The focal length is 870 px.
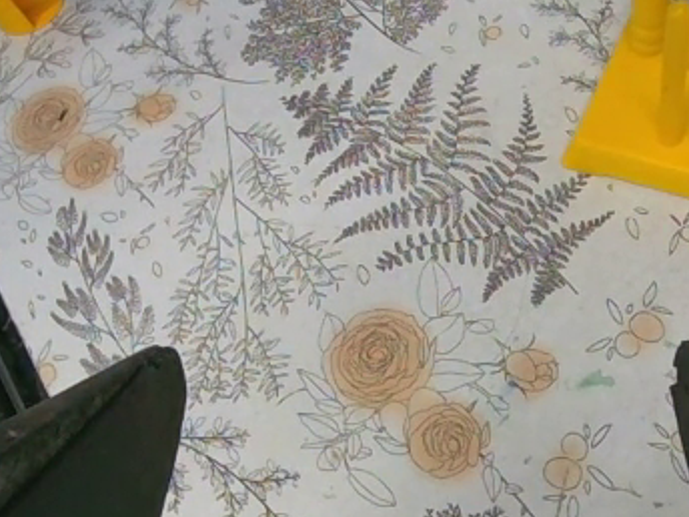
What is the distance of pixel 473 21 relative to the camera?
1.278 ft

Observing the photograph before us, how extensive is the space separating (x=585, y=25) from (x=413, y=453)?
0.202 meters

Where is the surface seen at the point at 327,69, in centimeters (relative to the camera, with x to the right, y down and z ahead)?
(-0.7, -8.7, 39.9)

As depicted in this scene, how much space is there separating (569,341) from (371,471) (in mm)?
84

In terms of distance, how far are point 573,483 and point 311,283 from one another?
0.418 feet

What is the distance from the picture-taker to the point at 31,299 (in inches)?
14.98

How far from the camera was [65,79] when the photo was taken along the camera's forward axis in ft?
1.448

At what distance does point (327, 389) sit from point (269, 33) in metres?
0.185

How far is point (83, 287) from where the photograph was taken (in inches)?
14.81

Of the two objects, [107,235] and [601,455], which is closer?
[601,455]

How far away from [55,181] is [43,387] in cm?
10.2

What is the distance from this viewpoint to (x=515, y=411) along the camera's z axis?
0.983 ft

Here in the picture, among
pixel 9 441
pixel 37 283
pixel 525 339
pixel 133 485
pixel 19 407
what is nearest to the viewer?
pixel 9 441

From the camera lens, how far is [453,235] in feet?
1.115

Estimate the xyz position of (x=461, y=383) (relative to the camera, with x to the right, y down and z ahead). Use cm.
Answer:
(4.3, 4.5, 31.0)

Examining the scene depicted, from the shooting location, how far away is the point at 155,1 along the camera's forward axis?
0.452 metres

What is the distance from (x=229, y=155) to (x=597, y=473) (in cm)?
20.9

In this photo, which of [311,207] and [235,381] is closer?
[235,381]

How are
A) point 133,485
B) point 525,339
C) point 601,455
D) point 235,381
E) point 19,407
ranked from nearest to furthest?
point 133,485 → point 601,455 → point 525,339 → point 235,381 → point 19,407

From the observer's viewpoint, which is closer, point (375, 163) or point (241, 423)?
point (241, 423)

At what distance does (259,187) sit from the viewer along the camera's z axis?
376 mm

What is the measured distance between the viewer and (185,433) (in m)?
0.331

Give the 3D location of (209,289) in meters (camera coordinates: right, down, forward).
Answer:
(-0.054, 0.013, 0.358)
